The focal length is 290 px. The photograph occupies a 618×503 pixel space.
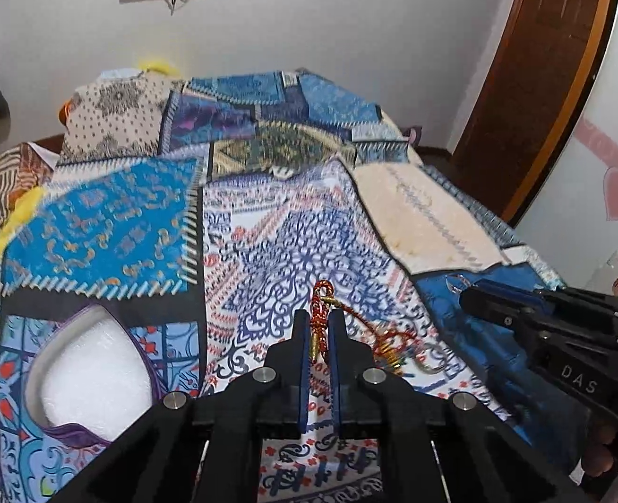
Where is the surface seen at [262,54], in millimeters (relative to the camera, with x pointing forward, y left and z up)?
(1172, 235, 958)

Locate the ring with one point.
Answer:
(455, 282)

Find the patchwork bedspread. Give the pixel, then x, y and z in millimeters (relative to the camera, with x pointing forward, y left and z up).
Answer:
[273,234], at (251, 31, 14)

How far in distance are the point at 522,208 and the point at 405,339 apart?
1.261 m

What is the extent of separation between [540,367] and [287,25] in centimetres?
152.9

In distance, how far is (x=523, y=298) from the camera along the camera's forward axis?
13.5cm

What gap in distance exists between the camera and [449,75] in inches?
61.19

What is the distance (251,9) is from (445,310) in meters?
1.438

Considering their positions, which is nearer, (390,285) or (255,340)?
(255,340)

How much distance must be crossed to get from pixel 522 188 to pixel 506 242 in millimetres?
995

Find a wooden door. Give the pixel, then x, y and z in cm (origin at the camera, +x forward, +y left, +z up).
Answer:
(537,69), at (111.1, -142.1, 113.9)

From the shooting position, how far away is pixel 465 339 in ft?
0.555

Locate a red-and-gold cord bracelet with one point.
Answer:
(320, 315)

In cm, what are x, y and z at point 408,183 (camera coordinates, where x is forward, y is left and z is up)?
(38.2, -13.8, 9.4)

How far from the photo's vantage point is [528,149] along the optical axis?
132.0 centimetres

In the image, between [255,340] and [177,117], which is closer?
[255,340]

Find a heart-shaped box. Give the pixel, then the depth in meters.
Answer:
[89,372], 0.130 meters

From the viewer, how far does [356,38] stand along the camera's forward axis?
123.0cm

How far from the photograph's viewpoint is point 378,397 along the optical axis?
6.9 centimetres

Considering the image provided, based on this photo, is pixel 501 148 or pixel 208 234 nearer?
pixel 208 234

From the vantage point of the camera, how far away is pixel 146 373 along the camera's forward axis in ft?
0.463

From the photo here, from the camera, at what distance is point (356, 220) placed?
0.254 meters
